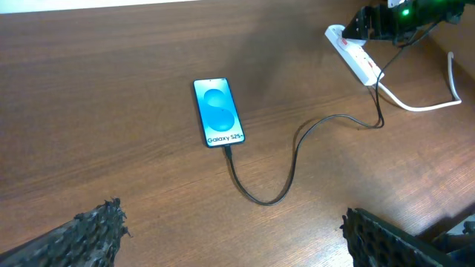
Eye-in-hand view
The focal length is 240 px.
In reality, the phone at x=223, y=132 is 73 millimetres wide.
Relative to the camera, the phone at x=223, y=132 sits at a depth of 463 millimetres.
